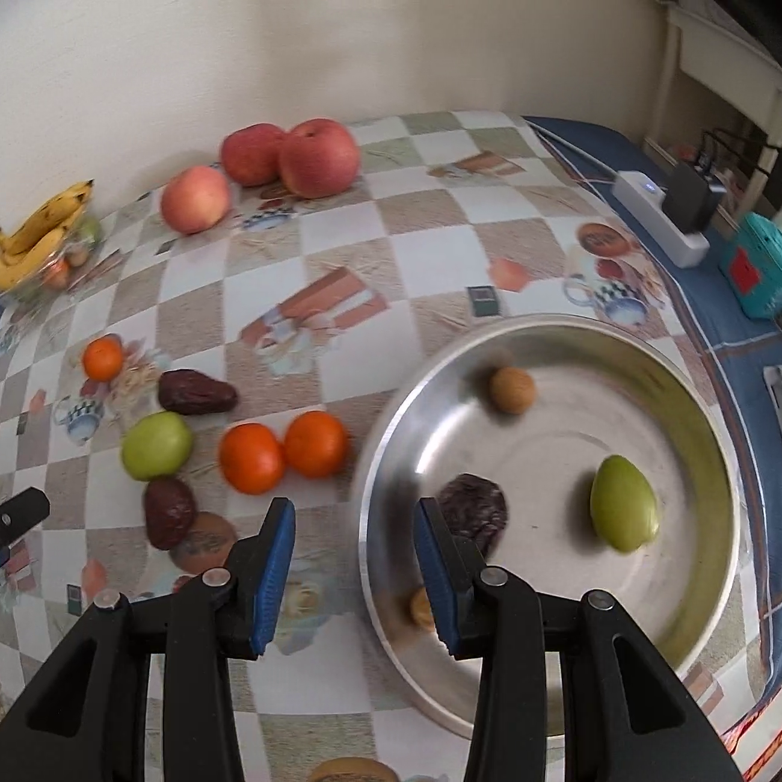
Looking through the back of a transparency of this image, is the green fruit at [621, 498] on the right or left of the orange at [317, 441]? Left.
Which would survive longer if the image were gradually cropped from the right: the orange at [317, 441] or the green fruit at [621, 498]? The orange.
